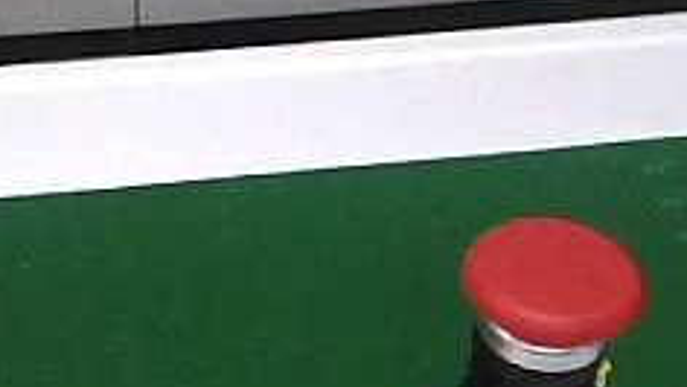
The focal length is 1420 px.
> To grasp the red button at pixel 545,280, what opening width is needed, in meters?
About 0.038 m.
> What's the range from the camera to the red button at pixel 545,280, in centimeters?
About 30.4 cm.
